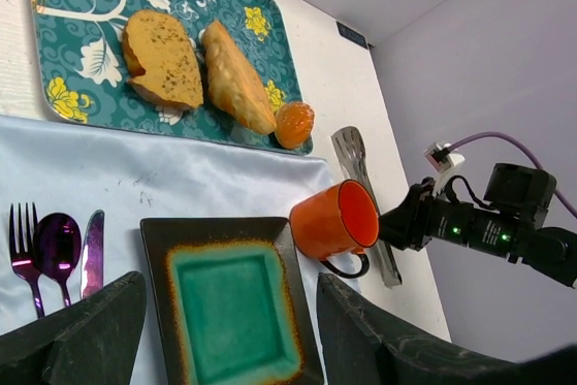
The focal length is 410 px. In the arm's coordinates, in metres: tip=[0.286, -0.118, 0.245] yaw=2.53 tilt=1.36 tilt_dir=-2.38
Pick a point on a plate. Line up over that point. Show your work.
Plate: at (236, 332)
Going straight down, the gripper lands at: (40, 343)
Error right in the image ≈ 0.191 m
Error up in the image ≈ 0.028 m
Image right, in the arm's axes = (cos(yaw), sin(yaw)) = (cos(2.53), sin(2.53)) = (-0.819, 0.574)
Image up, in the arm's axes = (-sin(yaw), cos(yaw)) = (-0.574, -0.819)
Move = error right × image right + error up × image up = 0.191 × (-0.819, 0.574) + 0.028 × (-0.574, -0.819) = (-0.173, 0.087) m
Goal = tip + move = (0.286, -0.118) + (-0.173, 0.087) = (0.113, -0.031) m
Distance to move = √((-0.173)² + 0.087²) = 0.194 m
Lined up before moving (within 0.02 m)? 0.194 ≥ 0.02, so no
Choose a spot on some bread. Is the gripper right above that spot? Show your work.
Bread: at (159, 54)
Going straight down, the gripper lands at: (40, 343)
Error right in the image ≈ 0.054 m
Error up in the image ≈ 0.301 m
Image right, in the arm's axes = (cos(yaw), sin(yaw)) = (cos(2.53), sin(2.53)) = (-0.819, 0.574)
Image up, in the arm's axes = (-sin(yaw), cos(yaw)) = (-0.574, -0.819)
Move = error right × image right + error up × image up = 0.054 × (-0.819, 0.574) + 0.301 × (-0.574, -0.819) = (-0.217, -0.216) m
Goal = tip + move = (0.286, -0.118) + (-0.217, -0.216) = (0.069, -0.334) m
Distance to move = √((-0.217)² + (-0.216)²) = 0.306 m
Lined up (within 0.02 m)? 0.306 ≥ 0.02, so no
